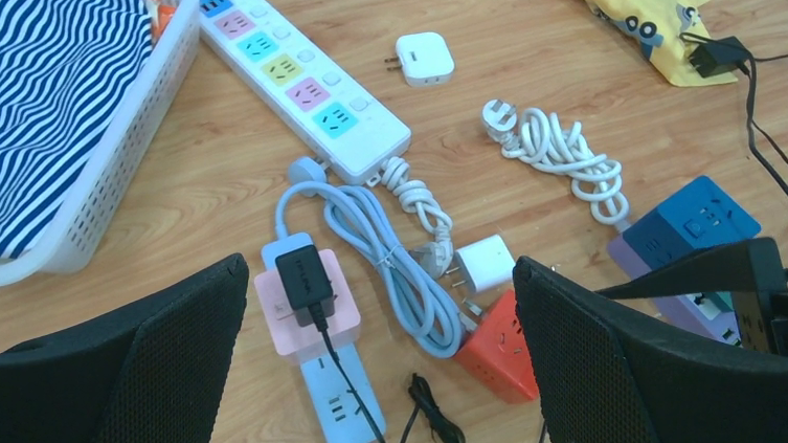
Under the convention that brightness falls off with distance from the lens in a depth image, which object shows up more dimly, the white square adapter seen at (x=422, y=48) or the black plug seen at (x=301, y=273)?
the white square adapter
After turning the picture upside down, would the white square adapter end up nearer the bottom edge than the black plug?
yes
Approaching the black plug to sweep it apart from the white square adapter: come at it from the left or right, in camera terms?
right
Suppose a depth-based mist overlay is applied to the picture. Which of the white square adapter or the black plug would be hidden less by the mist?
the black plug
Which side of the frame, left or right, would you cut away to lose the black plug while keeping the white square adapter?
left
